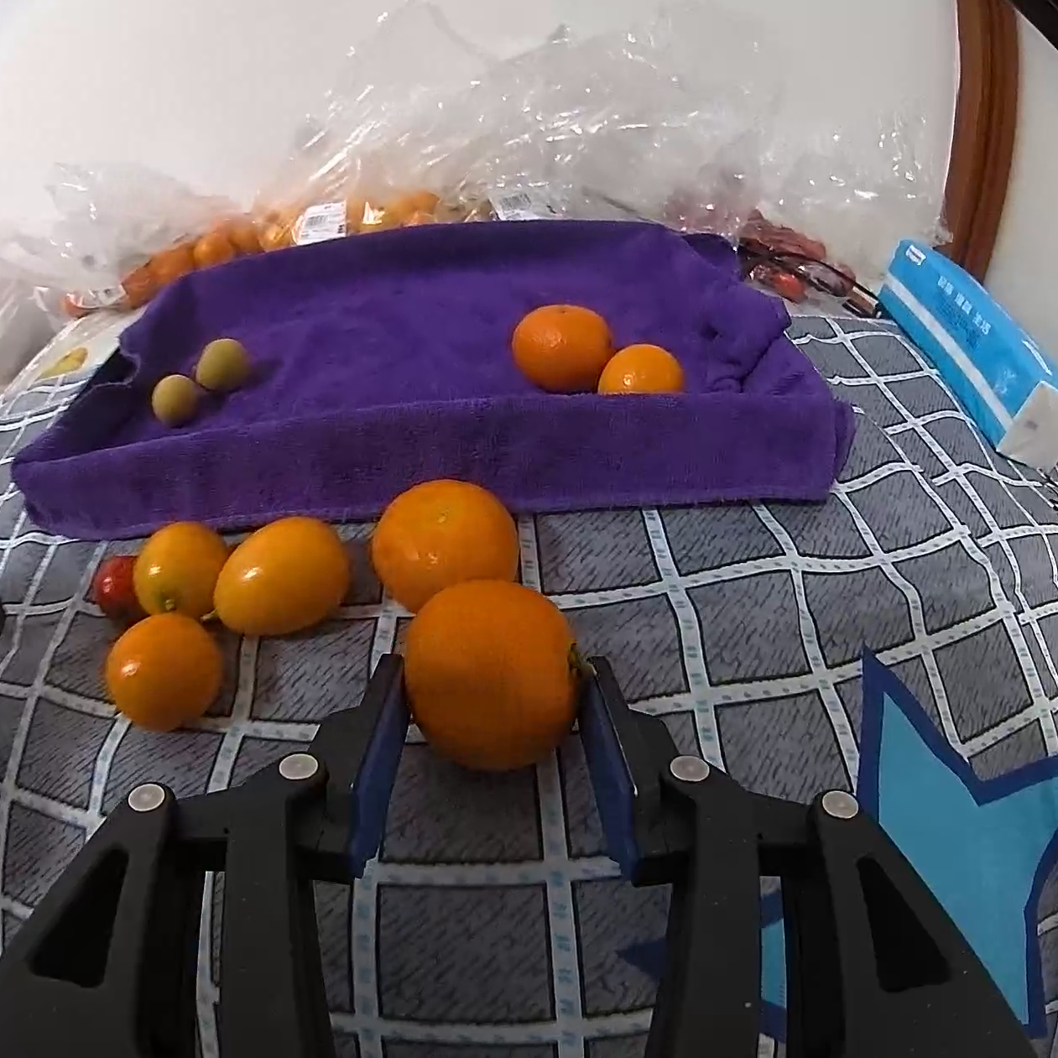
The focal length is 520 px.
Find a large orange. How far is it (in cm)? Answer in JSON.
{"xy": [491, 680], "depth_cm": 9.4}
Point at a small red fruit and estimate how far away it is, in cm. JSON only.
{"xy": [113, 582], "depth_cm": 13.6}
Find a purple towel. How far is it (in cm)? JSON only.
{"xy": [388, 382], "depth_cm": 21.6}
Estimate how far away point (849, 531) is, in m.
0.15
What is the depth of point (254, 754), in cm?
11.8
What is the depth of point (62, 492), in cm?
15.2
